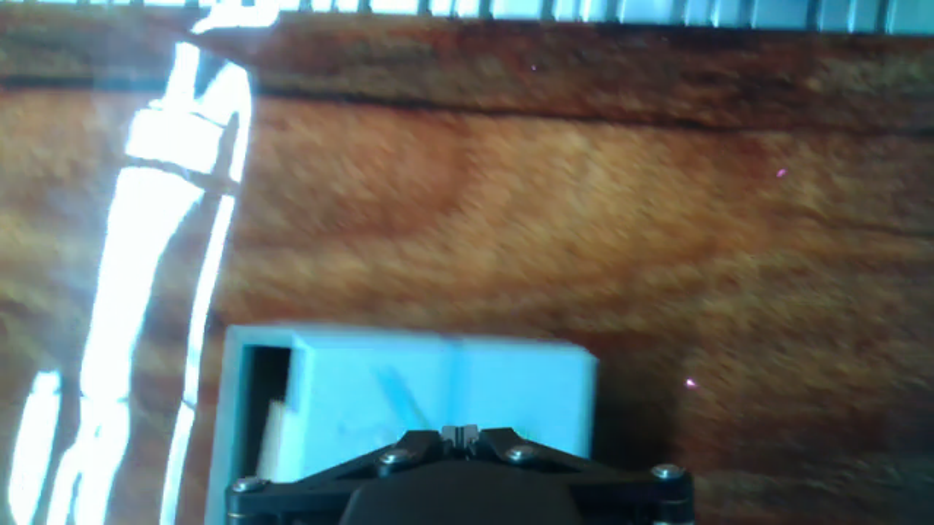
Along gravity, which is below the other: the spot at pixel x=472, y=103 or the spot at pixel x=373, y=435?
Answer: spot at pixel x=472, y=103
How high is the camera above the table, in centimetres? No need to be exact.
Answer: 41
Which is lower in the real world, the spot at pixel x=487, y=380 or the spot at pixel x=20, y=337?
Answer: spot at pixel x=20, y=337
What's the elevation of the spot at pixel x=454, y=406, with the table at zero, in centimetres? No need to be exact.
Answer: 8
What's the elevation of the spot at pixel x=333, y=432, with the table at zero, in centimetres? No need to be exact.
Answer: 10
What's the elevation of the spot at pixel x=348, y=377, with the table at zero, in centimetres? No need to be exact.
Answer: 9
